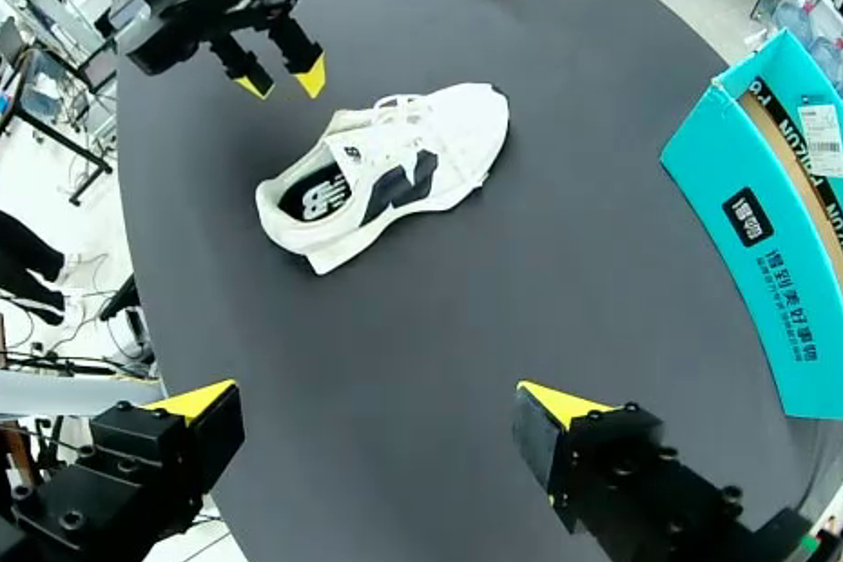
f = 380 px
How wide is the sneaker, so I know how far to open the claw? 118 millimetres
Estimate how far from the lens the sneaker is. 339 millimetres
